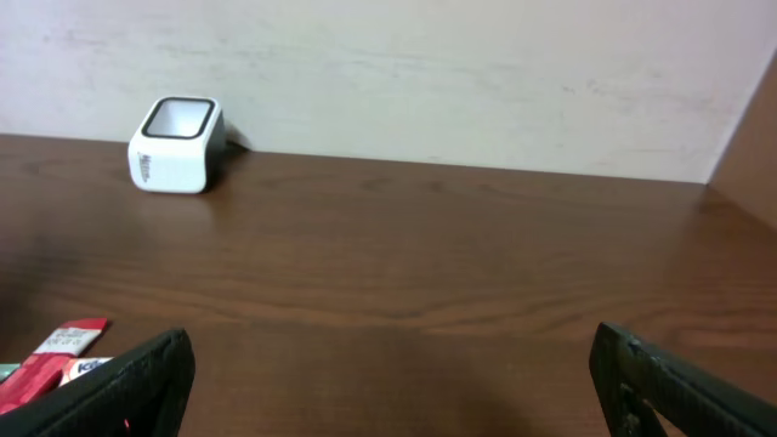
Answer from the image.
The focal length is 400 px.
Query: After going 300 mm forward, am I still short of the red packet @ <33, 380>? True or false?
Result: False
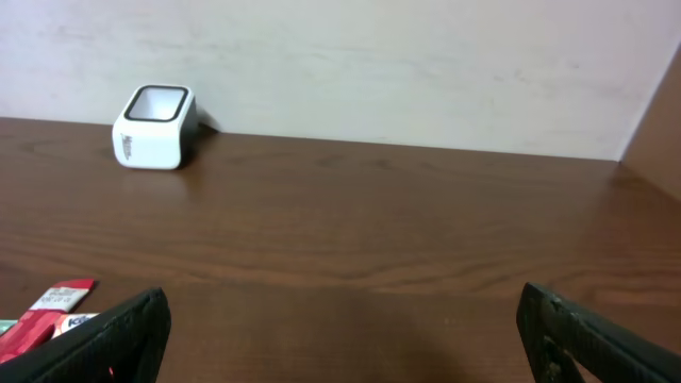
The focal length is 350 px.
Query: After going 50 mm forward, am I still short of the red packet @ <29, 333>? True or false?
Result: True
